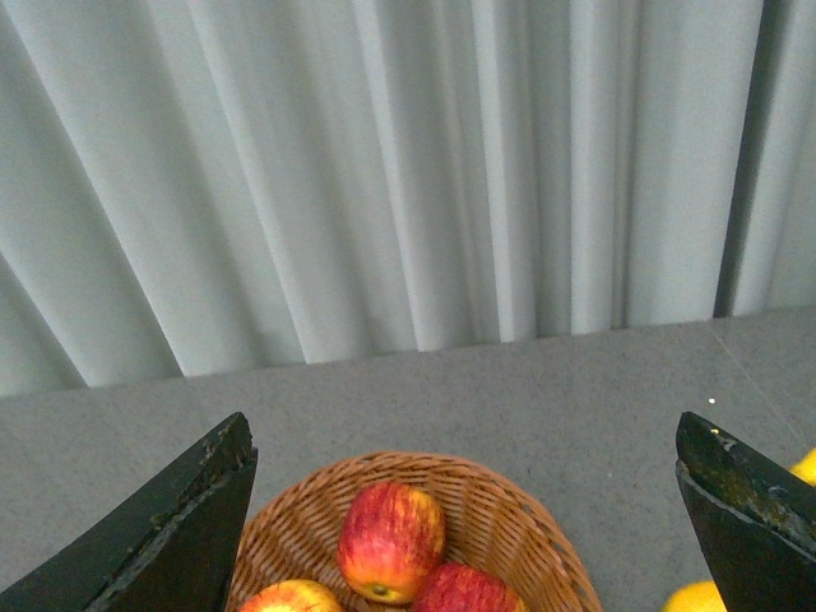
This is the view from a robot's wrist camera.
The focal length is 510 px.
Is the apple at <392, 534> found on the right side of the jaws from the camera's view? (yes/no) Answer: no
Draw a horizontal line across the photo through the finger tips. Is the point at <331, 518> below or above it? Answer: below
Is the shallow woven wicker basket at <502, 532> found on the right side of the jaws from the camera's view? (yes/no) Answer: yes
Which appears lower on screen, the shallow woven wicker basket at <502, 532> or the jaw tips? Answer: the shallow woven wicker basket at <502, 532>
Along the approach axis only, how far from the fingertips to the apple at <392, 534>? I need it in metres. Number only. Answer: 0.124
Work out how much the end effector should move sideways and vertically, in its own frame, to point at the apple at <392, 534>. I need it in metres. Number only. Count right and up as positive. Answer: [-0.018, -0.203]
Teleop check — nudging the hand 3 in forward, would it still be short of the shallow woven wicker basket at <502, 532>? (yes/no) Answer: yes
